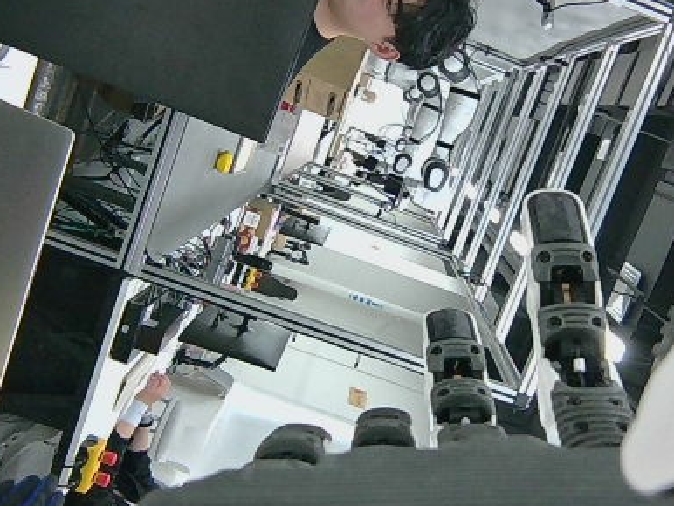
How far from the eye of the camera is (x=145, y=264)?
2.344 m

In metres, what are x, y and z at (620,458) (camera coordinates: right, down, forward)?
(0.032, 0.023, 0.090)

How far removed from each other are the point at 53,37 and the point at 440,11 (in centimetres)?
68.7

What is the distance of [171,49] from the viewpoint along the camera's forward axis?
0.666 meters

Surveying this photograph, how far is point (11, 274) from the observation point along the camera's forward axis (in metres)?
0.865

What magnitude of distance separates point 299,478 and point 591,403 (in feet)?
0.348

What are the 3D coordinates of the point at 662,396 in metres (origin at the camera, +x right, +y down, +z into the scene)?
(0.033, 0.015, 0.081)

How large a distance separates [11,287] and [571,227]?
0.754 metres

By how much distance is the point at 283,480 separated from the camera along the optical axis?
9.4 cm

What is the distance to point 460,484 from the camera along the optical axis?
0.091 meters

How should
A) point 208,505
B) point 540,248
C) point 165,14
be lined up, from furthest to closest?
1. point 165,14
2. point 540,248
3. point 208,505

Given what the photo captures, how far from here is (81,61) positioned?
68.5 centimetres

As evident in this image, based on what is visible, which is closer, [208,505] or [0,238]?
[208,505]

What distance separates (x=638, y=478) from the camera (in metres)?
0.080

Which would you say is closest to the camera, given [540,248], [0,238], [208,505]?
[208,505]

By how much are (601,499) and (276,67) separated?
602mm

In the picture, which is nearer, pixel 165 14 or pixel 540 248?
pixel 540 248

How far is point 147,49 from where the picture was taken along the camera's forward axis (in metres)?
0.670

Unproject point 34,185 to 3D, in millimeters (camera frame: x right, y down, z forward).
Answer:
(-305, -68, 845)

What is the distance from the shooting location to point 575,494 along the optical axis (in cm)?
8.6

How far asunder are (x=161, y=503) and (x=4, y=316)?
2.781 ft

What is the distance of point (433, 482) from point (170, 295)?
2.626 meters
